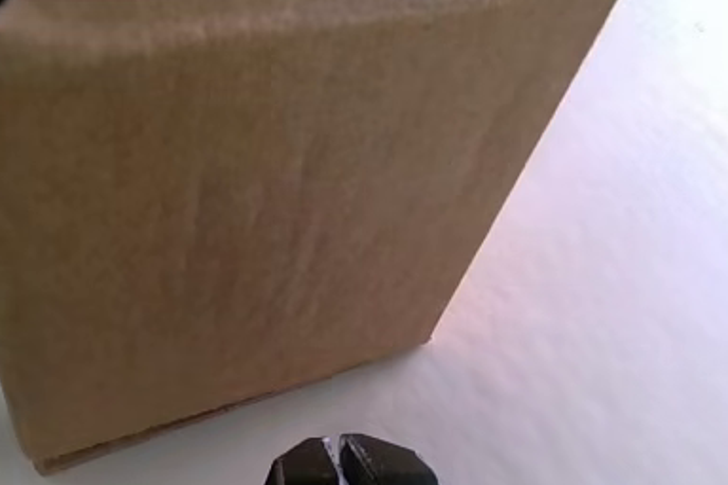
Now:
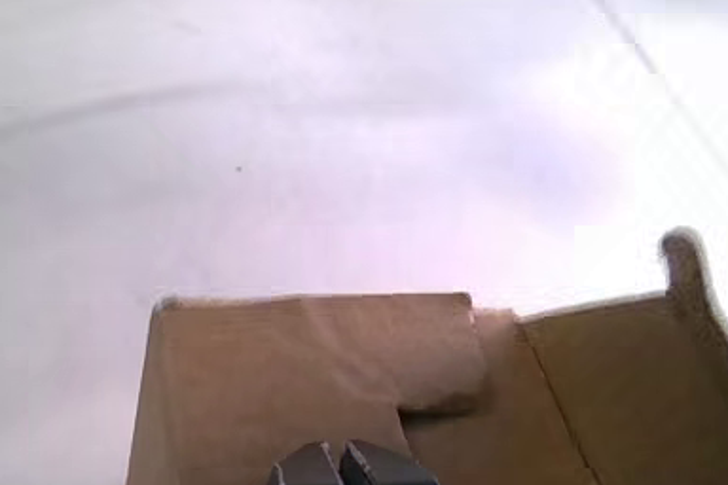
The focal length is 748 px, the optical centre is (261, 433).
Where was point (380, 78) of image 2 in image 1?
out of view
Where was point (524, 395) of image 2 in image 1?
out of view
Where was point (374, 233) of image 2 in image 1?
out of view
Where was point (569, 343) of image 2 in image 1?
out of view
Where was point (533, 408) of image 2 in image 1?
out of view
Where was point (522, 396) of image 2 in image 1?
out of view
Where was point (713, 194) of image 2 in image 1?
out of view
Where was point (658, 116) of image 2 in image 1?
out of view
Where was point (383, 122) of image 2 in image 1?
out of view
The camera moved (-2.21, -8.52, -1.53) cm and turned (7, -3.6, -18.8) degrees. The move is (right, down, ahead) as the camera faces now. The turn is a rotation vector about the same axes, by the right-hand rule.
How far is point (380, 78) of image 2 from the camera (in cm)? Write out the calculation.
In image 1: out of view, so can't triangulate
Depth ~ 27.6 cm
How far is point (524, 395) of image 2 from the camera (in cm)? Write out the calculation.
In image 1: out of view, so can't triangulate
Depth ~ 12.1 cm
